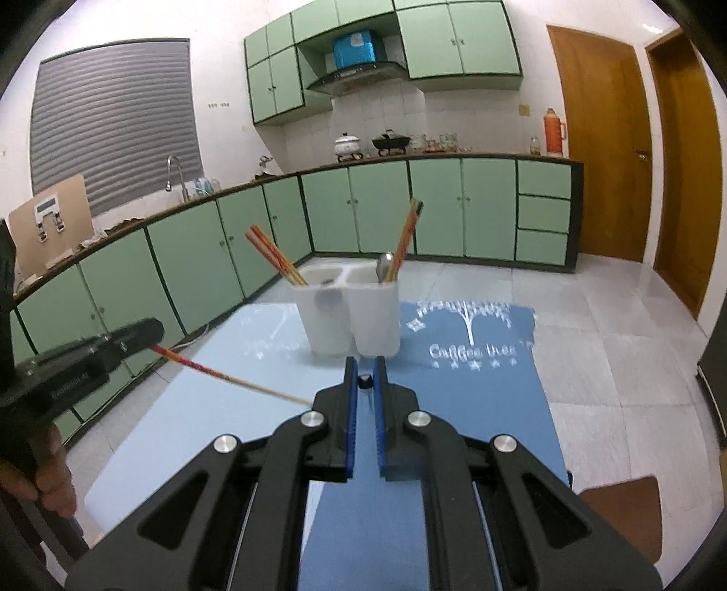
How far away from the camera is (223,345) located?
48.5cm

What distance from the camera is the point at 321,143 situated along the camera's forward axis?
8.063ft

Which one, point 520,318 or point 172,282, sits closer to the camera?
point 520,318

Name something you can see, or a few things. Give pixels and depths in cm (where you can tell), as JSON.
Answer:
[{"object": "red chopstick", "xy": [218, 374]}, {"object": "white two-compartment utensil holder", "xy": [350, 318], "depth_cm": 39.6}]

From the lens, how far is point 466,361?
1.223 ft

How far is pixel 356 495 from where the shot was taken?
22.4cm

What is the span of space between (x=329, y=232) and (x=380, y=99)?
1311 mm

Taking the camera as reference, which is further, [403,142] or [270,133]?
[270,133]

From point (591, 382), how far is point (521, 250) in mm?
1097

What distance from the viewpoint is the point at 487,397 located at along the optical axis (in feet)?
1.013

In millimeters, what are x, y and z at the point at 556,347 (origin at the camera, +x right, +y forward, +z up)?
(862, 1021, -222)

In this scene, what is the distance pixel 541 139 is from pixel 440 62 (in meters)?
0.868

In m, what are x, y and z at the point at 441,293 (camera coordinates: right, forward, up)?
(0.449, 1.591, 0.021)

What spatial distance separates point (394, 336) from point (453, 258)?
169.1 cm

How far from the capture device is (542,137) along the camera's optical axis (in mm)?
1597

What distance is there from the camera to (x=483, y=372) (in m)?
0.347

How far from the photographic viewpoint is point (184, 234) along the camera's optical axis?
4.303ft

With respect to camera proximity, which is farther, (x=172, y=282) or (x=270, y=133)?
(x=270, y=133)
